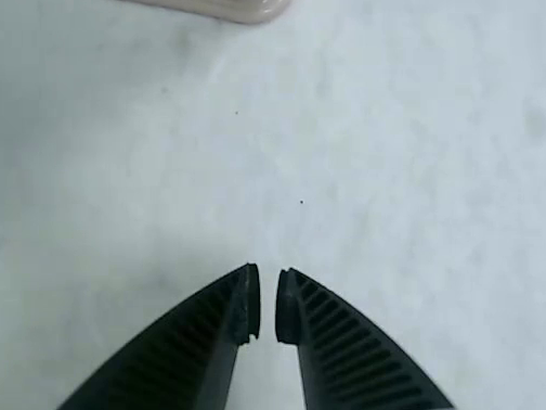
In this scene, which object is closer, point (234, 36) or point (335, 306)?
point (335, 306)

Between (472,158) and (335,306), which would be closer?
(335,306)

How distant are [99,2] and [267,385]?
0.523 ft

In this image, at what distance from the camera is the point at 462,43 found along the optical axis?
19.1 centimetres

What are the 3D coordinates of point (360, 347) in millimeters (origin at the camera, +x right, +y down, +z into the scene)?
(19, 30, 102)

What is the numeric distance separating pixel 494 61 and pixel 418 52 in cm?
2.9

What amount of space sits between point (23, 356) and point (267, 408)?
78 mm

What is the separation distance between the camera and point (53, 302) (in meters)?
0.160

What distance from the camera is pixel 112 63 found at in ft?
0.629

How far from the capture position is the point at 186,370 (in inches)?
3.73

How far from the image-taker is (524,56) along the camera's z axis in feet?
0.621

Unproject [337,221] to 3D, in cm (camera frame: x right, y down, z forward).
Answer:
(2.2, 0.6, 16.6)

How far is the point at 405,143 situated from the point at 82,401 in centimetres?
13.4

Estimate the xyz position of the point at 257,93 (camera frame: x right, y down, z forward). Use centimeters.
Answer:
(-0.6, -4.2, 18.5)

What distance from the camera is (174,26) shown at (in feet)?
0.643

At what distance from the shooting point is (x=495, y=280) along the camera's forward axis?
0.517 ft

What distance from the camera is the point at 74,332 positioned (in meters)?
0.156

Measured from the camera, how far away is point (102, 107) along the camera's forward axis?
0.185 m

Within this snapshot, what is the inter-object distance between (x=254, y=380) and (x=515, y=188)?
110 mm

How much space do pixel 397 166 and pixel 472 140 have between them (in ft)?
0.098

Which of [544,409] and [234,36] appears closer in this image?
[544,409]
